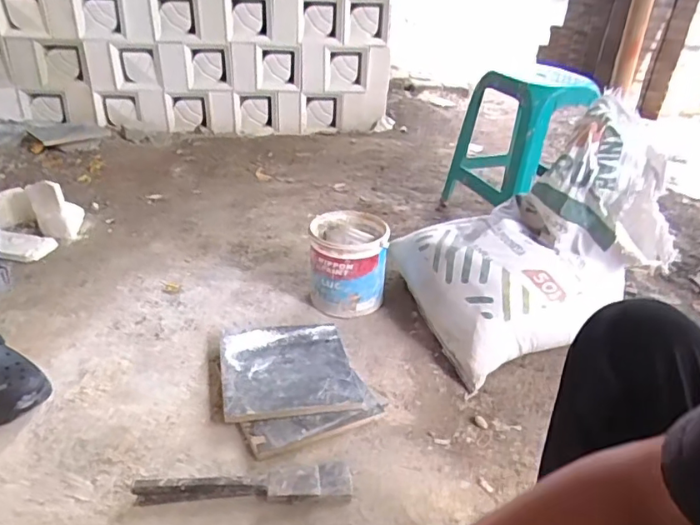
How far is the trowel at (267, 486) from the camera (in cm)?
84.1
